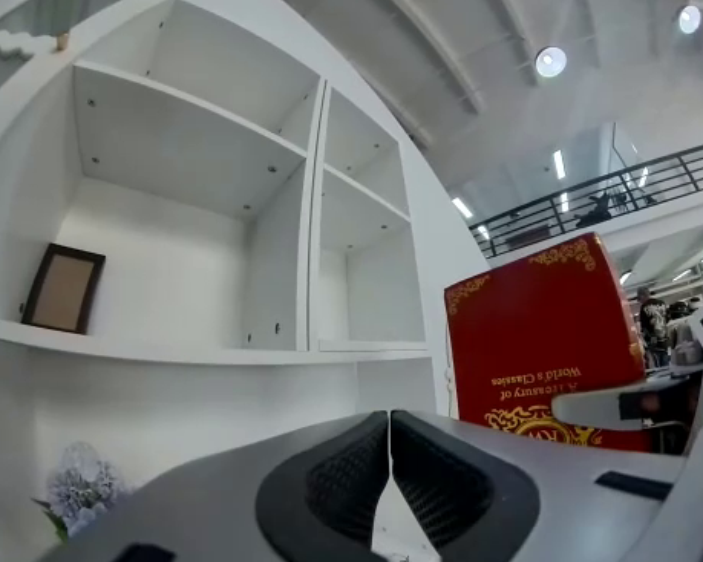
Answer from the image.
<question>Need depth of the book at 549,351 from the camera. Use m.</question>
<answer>0.146 m</answer>
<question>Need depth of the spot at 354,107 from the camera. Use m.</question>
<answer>0.535 m</answer>
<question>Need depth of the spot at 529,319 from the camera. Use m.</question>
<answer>0.167 m</answer>
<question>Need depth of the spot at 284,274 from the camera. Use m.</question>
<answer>0.323 m</answer>
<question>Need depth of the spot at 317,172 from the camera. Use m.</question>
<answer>0.367 m</answer>
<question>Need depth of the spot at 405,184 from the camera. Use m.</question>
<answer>0.575 m</answer>
